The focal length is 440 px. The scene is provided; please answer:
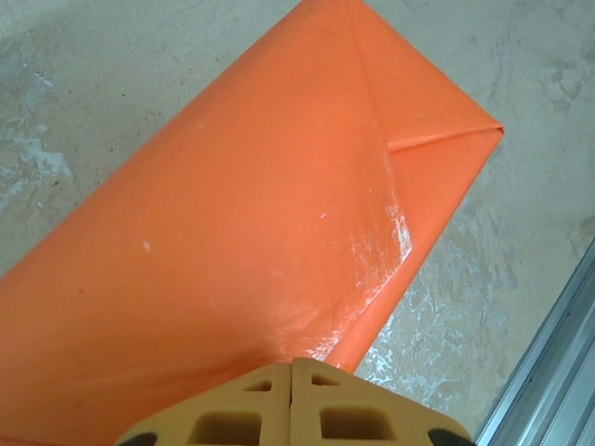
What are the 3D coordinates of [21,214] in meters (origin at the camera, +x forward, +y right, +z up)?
(0.210, -0.136, 0.004)

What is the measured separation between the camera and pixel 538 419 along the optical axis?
1.055ft

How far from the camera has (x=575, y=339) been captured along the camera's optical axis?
349mm

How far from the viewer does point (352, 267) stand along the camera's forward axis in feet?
0.327

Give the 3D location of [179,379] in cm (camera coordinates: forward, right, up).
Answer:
(8.6, -2.4, -3.1)

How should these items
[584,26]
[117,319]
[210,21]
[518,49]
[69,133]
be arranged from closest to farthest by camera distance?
[117,319] → [69,133] → [210,21] → [518,49] → [584,26]

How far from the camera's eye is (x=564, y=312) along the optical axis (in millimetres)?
350

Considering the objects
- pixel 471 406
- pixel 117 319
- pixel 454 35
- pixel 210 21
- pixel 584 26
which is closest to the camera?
pixel 117 319

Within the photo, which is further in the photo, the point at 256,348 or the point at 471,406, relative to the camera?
the point at 471,406

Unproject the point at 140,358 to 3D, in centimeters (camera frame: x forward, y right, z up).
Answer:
(8.5, -3.1, -2.7)

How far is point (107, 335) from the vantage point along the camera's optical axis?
0.275ft

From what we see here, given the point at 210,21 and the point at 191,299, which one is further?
the point at 210,21

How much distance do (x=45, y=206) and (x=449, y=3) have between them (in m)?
0.330

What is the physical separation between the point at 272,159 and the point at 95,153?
0.546ft

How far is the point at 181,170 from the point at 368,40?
6.0cm

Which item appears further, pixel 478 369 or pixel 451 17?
pixel 451 17

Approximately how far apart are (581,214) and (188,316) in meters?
0.391

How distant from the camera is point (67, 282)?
0.274 feet

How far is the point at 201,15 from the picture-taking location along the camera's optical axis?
264mm

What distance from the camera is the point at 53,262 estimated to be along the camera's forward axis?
8.5 centimetres

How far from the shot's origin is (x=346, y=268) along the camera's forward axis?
0.099 metres

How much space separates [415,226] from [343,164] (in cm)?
2.3
